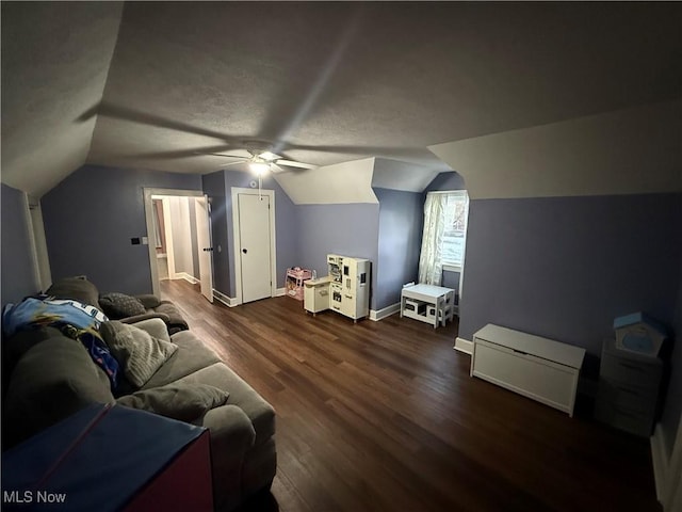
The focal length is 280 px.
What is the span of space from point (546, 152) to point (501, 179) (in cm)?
49

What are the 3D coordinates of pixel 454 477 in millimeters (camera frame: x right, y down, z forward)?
(709, 1381, 1724)

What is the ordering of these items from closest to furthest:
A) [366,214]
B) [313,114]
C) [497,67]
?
1. [497,67]
2. [313,114]
3. [366,214]

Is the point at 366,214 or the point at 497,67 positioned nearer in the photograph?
the point at 497,67

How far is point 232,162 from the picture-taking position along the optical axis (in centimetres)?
336

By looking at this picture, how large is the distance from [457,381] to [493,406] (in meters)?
0.39

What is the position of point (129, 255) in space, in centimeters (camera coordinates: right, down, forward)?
(-324, -1, 422)

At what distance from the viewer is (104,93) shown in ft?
5.28

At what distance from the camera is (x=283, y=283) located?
5.50 meters

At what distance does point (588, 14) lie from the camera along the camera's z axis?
0.97 metres

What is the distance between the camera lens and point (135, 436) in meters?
0.84

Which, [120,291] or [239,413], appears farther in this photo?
[120,291]

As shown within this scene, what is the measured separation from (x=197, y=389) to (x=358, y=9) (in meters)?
1.89

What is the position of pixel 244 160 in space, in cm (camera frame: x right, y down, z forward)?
(-101, -100, 289)

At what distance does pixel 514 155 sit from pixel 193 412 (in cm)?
295

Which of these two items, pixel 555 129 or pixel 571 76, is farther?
pixel 555 129

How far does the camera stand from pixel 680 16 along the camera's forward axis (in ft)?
3.16

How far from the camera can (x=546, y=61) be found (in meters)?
1.24

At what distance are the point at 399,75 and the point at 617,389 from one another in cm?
273

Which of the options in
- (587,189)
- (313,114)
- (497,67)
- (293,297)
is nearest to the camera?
(497,67)

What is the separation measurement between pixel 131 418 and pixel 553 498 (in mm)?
2221

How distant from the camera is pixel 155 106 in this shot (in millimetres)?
1800

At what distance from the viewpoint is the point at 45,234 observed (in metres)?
3.53
